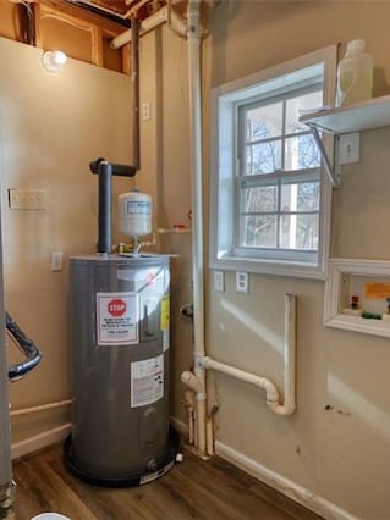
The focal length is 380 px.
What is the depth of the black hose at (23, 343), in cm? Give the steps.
Opposite edges: (8, 313), (11, 381)
Physical size ≈ 20.3 cm
Apparent size = √((11 - 8)² + (381 - 313)²) = 68 px
Depth = focal length × physical size / apparent size = 380 × 20.3 / 68 = 113.4 cm
